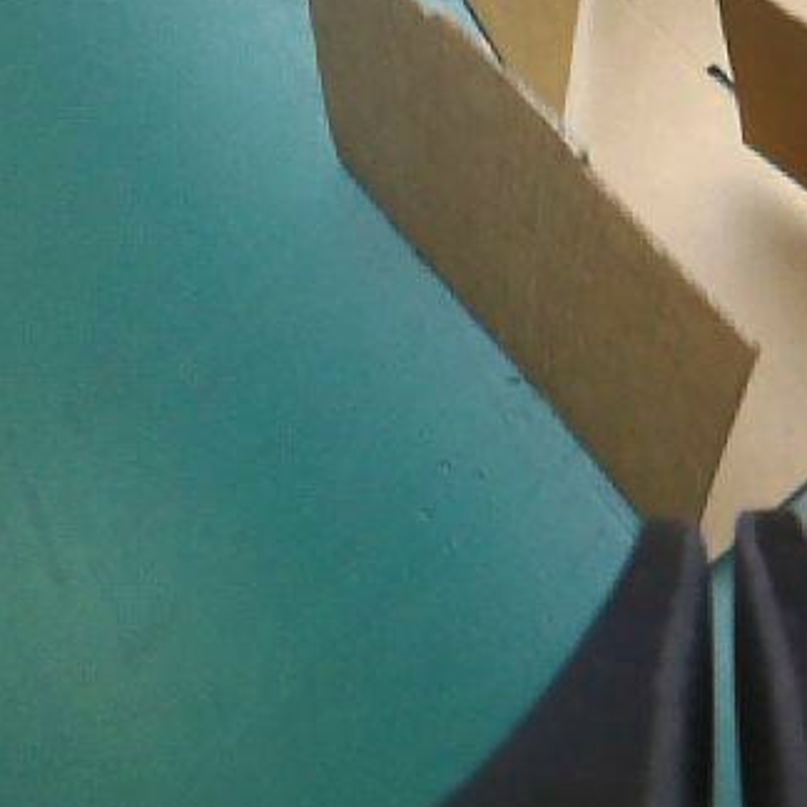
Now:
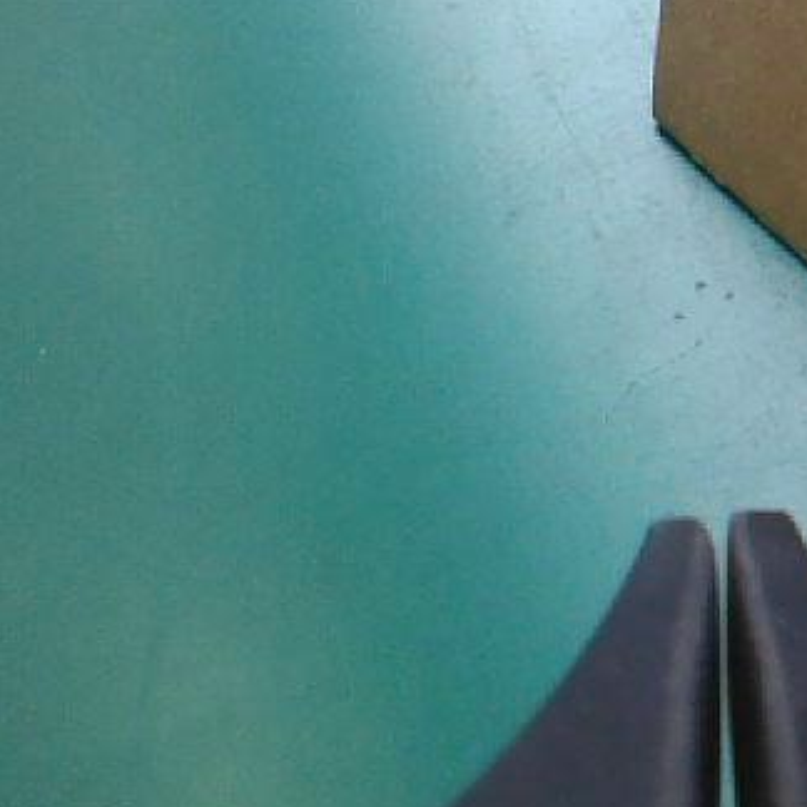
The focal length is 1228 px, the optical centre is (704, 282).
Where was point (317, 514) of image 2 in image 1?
out of view
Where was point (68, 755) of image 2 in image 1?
out of view
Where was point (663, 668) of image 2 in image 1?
on the gripper
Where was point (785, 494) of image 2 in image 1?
hidden
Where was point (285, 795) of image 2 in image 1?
out of view
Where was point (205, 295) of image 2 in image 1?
out of view
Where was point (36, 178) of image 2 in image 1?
out of view
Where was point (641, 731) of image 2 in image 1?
on the gripper
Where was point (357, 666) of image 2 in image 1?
out of view
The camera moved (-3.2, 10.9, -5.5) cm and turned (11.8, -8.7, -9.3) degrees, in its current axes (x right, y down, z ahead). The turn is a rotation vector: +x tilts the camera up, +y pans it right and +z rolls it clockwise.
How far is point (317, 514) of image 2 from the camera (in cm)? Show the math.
Match in image 1: out of view, so can't triangulate
Depth ~ 35.7 cm
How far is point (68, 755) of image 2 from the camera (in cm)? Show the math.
Match in image 1: out of view, so can't triangulate
Depth ~ 32.6 cm
